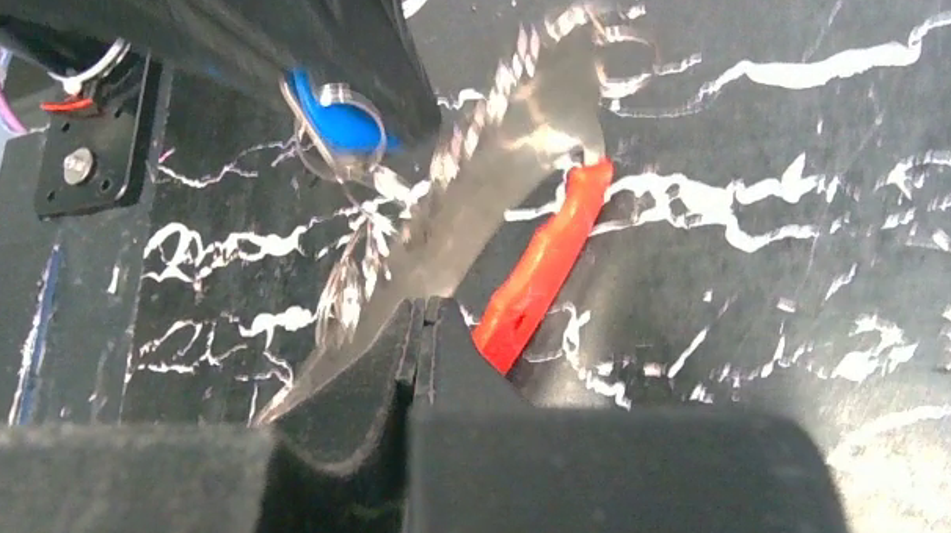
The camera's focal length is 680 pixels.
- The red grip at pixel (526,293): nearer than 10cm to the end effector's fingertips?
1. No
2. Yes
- 2
